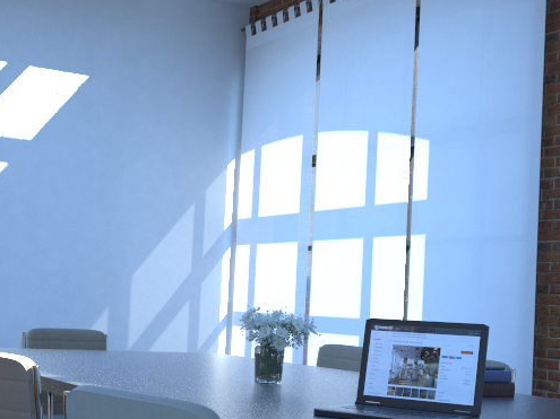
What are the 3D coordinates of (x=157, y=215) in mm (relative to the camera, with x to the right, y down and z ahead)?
(-1117, 53, 9127)

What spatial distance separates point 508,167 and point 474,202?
0.36 meters

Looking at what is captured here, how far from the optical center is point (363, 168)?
309 inches

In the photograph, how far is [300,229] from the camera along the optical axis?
8.52 m

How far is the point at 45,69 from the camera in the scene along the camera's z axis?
865cm

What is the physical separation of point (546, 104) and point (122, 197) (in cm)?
403

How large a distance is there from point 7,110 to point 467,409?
642 cm

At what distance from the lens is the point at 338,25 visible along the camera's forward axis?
328 inches

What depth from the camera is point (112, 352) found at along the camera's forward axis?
5.63m

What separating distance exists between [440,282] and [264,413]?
14.2 ft

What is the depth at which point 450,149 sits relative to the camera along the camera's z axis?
7015mm

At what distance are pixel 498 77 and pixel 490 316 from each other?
1573 mm

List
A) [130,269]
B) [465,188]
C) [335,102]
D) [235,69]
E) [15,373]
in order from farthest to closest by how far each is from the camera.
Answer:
[235,69], [130,269], [335,102], [465,188], [15,373]

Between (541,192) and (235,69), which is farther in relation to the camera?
(235,69)

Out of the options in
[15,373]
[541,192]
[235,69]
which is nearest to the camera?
[15,373]

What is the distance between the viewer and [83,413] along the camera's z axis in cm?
209

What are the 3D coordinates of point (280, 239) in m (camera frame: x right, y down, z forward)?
(0.00, 0.27, 8.78)

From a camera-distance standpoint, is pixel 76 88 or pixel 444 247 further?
pixel 76 88

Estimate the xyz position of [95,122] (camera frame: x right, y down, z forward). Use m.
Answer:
(-1.63, -0.77, 8.86)

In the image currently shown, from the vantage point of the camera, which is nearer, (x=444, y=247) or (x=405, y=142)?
(x=444, y=247)

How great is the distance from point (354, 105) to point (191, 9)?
7.41ft

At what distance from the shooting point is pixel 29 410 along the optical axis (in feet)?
9.83

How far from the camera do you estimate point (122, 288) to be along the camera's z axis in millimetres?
8893
